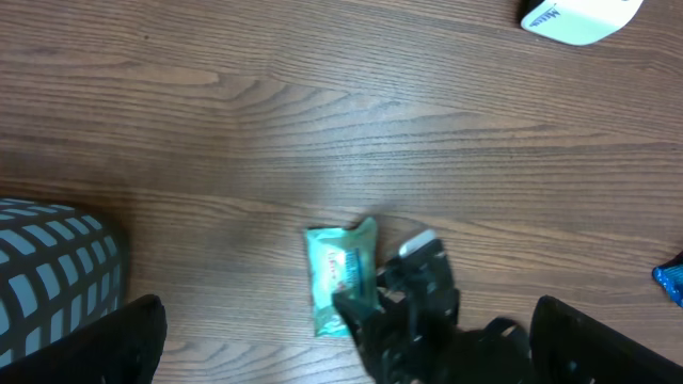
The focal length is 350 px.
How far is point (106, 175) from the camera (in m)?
0.340
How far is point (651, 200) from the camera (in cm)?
42.9
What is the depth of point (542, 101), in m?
0.392
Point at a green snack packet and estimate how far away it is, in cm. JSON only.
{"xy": [339, 246], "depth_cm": 35.5}
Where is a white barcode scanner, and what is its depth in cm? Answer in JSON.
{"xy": [577, 21], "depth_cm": 34.0}
